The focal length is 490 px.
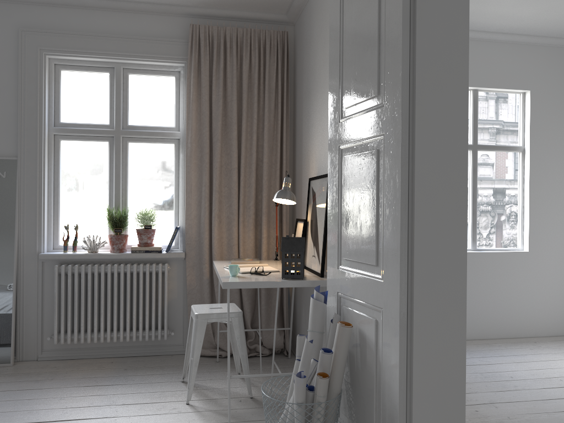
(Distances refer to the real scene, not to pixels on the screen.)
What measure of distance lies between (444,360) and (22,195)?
325 cm

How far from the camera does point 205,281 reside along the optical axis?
3.85 m

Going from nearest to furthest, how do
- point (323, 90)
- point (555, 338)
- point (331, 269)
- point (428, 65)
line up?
point (428, 65), point (331, 269), point (323, 90), point (555, 338)

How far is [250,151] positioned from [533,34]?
2.83 m

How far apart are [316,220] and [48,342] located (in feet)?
7.71

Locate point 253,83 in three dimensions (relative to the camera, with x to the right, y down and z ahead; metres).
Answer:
(-0.24, -1.02, 3.98)

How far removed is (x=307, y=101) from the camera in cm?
365

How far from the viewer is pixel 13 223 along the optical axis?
12.1ft

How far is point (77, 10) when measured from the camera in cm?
381

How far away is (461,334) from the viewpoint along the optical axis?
6.33 feet

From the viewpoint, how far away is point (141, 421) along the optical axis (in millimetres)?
2688

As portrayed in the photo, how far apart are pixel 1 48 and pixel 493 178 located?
724 centimetres

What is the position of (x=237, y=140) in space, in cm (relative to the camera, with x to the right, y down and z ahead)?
(-36, -56, 398)

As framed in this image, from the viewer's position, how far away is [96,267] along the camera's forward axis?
3717mm

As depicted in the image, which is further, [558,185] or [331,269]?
[558,185]

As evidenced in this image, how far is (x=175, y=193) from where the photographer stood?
4.05 m

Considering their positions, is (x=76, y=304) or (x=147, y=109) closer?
(x=76, y=304)

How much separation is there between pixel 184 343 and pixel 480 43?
3708 millimetres

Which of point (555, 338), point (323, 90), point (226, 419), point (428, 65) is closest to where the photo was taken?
point (428, 65)

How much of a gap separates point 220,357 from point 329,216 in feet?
6.29

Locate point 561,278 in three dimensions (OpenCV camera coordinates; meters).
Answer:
(2.64, 0.65, 4.62)

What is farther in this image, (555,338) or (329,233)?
(555,338)

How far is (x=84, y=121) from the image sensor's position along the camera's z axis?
3937 millimetres
